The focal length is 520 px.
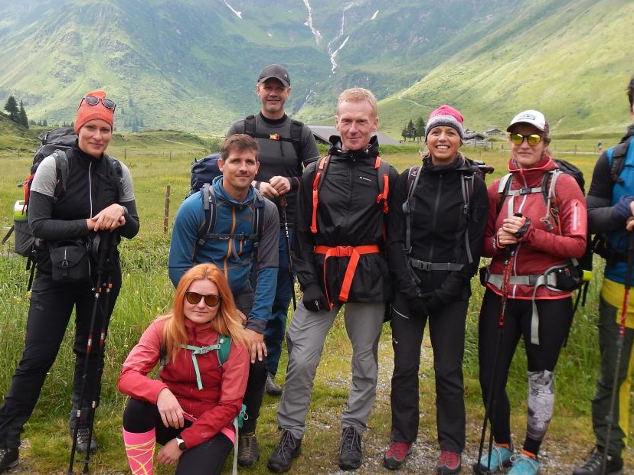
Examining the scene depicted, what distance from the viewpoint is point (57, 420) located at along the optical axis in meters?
5.46

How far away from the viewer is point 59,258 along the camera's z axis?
443cm

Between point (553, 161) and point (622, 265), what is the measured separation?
1.05 metres

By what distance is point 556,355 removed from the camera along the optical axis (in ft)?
14.6

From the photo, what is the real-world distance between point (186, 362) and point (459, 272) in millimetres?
2458

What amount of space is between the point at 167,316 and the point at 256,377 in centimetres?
95

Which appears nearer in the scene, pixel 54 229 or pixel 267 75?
pixel 54 229

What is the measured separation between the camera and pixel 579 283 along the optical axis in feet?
14.4

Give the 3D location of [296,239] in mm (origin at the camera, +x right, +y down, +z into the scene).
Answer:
(-192, 18, 4873)

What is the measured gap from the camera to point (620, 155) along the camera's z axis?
4410 millimetres

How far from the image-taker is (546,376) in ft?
14.8

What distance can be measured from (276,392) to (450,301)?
2894 millimetres

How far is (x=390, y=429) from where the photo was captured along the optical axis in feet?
18.2

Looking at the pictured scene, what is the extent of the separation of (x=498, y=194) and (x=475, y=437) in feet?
8.34

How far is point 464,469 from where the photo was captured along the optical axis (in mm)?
4794

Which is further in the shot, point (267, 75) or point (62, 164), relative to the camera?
point (267, 75)

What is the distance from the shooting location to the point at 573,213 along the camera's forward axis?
427 cm

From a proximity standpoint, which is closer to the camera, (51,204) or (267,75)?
(51,204)

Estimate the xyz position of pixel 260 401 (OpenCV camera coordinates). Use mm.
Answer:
(-513, 1495, 4750)

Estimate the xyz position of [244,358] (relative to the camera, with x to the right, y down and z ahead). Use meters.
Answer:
(-0.61, 1.02, 4.38)

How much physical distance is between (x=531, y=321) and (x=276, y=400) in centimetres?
326
